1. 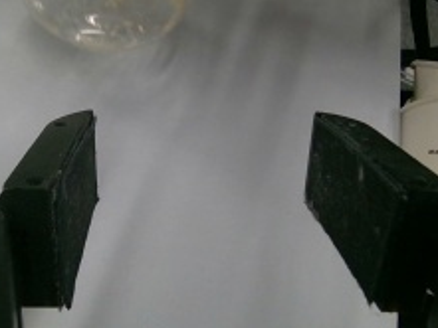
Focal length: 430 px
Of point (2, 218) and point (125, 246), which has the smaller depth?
Point (2, 218)
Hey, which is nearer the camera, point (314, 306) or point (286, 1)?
Point (314, 306)
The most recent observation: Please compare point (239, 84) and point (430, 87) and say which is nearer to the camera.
Point (239, 84)
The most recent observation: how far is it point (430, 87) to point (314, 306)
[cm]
16.0 cm
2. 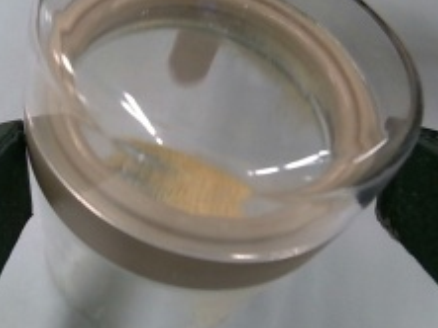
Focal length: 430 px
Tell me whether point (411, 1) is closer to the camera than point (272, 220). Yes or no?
No
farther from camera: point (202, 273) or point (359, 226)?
Point (359, 226)
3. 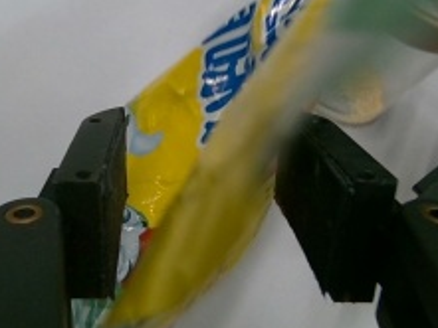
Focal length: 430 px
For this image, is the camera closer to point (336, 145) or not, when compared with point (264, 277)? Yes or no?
Yes
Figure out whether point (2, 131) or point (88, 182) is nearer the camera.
Point (88, 182)
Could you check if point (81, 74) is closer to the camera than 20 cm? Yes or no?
No
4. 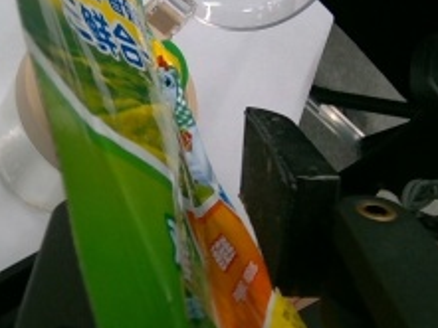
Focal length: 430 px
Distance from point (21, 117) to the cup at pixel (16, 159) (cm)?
8.0 cm
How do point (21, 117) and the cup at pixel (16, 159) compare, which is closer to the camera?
Point (21, 117)
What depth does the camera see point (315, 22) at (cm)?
43.6 cm
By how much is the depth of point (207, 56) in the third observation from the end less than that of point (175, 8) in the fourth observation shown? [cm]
9.7 cm
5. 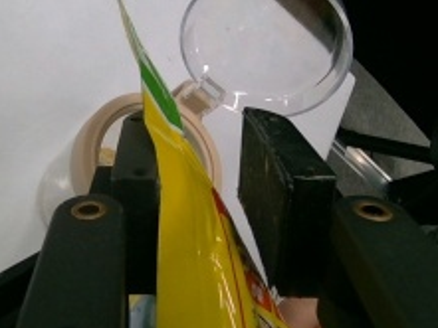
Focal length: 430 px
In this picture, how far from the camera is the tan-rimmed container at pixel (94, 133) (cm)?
20.0 cm
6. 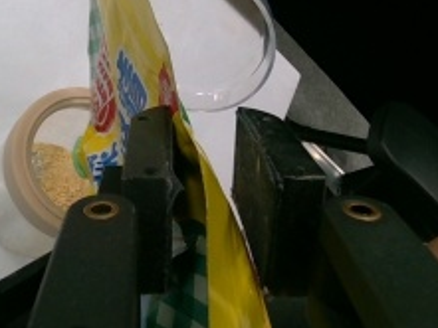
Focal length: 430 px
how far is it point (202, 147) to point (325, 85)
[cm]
131.5 cm
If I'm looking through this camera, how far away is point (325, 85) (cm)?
160.5 cm
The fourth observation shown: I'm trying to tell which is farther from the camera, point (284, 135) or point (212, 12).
Point (212, 12)
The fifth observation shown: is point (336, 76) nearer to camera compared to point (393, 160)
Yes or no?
Yes
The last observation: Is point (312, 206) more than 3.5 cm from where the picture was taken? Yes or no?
Yes
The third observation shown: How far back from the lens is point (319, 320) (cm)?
23.0 cm
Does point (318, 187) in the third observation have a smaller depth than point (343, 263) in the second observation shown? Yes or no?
Yes
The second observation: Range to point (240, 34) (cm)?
9.7 cm
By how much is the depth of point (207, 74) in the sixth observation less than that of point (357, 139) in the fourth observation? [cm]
132.1 cm
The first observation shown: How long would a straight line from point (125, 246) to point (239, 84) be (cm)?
11.1 cm
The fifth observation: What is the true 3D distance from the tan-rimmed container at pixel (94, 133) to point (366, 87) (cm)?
152.0 cm
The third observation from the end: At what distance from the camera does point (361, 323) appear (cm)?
7.6 cm
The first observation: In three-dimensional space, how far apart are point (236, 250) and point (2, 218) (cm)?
13.9 cm
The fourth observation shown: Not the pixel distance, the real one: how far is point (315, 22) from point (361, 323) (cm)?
40.4 cm
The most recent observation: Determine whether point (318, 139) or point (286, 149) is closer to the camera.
Point (286, 149)
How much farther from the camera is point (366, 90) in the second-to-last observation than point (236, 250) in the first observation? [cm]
139.3 cm
